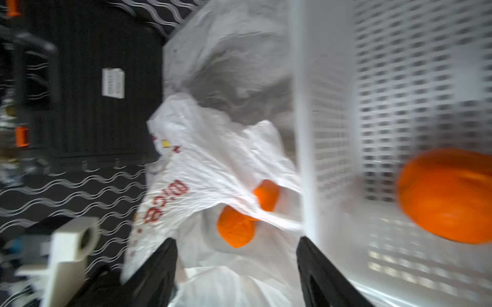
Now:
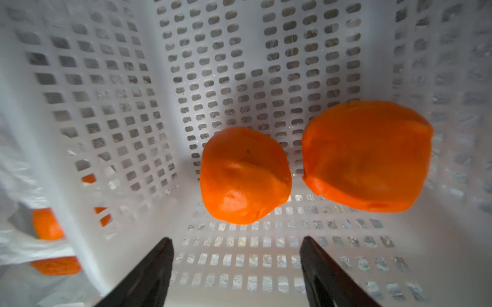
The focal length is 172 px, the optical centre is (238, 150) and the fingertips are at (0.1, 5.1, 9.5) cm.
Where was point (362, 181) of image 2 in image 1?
out of view
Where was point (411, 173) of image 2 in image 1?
out of view
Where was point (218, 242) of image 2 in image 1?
[420, 255]
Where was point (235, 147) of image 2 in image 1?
[463, 162]
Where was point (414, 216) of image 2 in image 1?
out of view
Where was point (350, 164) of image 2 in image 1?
out of view
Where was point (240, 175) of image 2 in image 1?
[483, 185]
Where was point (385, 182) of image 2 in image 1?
out of view
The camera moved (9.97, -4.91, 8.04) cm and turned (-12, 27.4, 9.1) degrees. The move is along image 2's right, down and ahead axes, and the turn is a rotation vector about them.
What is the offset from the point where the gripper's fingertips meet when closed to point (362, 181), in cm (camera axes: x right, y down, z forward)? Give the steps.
In image 1: out of view, so can't triangulate
Depth by eye ~ 10.0 cm
Right of the camera = (x - centre x) * depth / focal length = (362 - 238) * 10.0 / 172 = 7.2 cm
Down from the camera = (y - centre y) * depth / focal length = (181 - 150) * 10.0 / 172 = 1.8 cm
Offset = (right, down, depth) - fingertips = (7.2, 1.8, 10.0) - (0.1, 5.1, 9.5) = (7.1, -3.3, 0.5) cm
Between the fingers? no
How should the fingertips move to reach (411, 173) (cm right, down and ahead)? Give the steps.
In image 1: out of view, so can't triangulate
Depth by eye ~ 9.2 cm
Right of the camera = (x - centre x) * depth / focal length = (411 - 238) * 9.2 / 172 = 9.3 cm
Down from the camera = (y - centre y) * depth / focal length = (173 - 150) * 9.2 / 172 = 1.2 cm
Offset = (right, down, depth) - fingertips = (9.3, 1.2, 9.2) - (0.1, 5.1, 9.5) = (9.2, -3.9, -0.3) cm
Between the fingers? no
